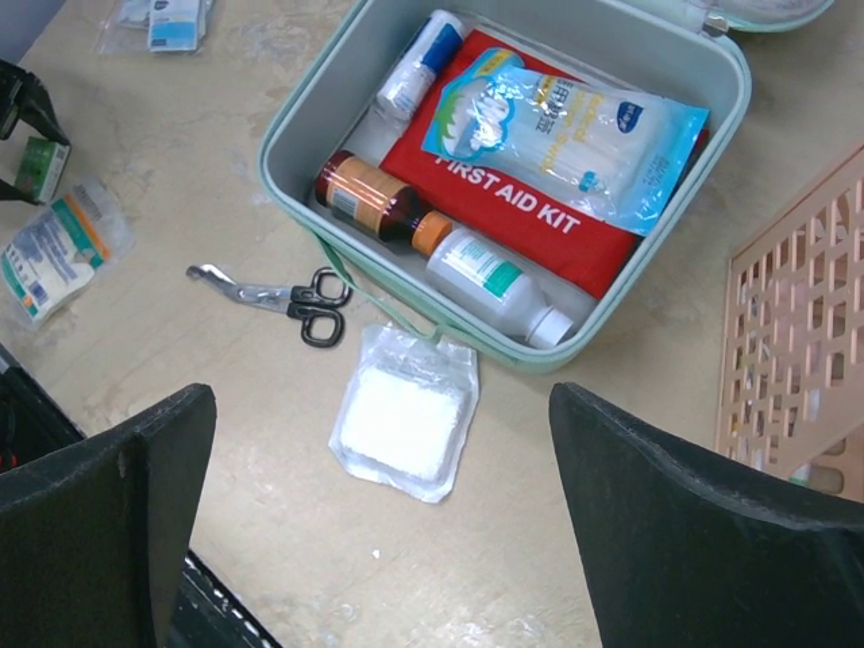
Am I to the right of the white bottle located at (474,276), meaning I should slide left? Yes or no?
No
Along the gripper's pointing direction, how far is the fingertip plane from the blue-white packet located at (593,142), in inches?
Roughly 10 inches
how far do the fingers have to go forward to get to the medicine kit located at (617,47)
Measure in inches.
Roughly 12 inches
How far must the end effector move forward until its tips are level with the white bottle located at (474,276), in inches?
Roughly 7 inches
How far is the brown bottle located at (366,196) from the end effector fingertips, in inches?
Roughly 11 inches
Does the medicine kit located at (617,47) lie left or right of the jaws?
Right
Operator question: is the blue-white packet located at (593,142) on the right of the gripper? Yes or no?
Yes
